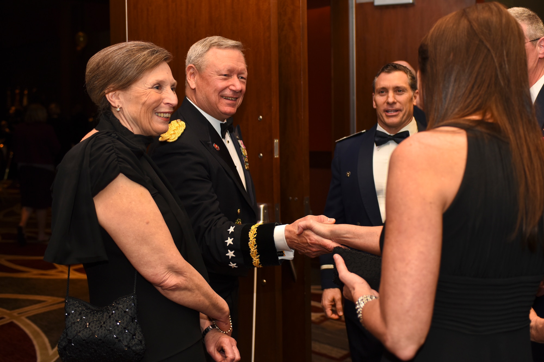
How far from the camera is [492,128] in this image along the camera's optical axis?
42.5 inches

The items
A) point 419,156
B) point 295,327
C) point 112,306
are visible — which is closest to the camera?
point 419,156

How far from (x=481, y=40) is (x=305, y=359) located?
2.48m

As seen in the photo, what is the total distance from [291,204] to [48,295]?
3.24 m

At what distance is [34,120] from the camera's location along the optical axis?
6.58 meters

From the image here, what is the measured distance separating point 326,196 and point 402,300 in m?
5.24

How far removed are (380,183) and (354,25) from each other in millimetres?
2006

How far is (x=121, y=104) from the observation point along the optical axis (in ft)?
5.27

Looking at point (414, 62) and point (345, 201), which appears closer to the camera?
point (345, 201)

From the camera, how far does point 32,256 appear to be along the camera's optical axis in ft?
21.0

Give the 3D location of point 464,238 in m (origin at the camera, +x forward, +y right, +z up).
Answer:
(1.06, 0.42, -0.13)

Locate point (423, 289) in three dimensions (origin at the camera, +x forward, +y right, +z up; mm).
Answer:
(1010, 317, -227)

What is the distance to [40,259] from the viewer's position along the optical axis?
6.29 metres

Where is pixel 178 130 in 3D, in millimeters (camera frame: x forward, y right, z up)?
(2098, -408, 221)

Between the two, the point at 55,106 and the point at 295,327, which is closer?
the point at 295,327

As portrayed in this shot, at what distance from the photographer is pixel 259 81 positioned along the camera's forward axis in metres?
2.67

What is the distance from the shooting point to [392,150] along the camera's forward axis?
2.58m

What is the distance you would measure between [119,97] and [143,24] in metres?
1.48

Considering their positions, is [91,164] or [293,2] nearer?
[91,164]

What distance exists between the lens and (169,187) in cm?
165

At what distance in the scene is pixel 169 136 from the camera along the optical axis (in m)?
2.04

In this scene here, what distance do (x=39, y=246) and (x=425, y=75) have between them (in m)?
6.82

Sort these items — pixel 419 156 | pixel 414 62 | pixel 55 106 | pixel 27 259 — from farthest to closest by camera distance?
pixel 55 106 > pixel 27 259 > pixel 414 62 > pixel 419 156
